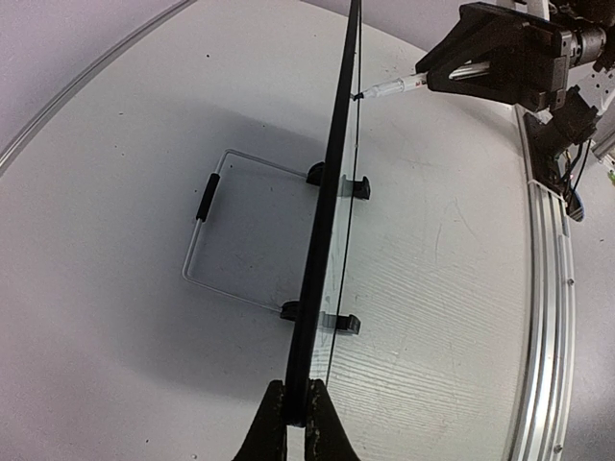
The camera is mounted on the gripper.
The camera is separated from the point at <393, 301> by 12.8 inches.
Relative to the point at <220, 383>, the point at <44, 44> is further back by 2.3 inches.
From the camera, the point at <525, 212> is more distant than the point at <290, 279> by 4.6 inches.
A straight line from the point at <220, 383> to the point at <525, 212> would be 19.3 inches long.
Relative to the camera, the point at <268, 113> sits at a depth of 16.4 inches.
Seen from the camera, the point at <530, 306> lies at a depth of 14.1 inches.
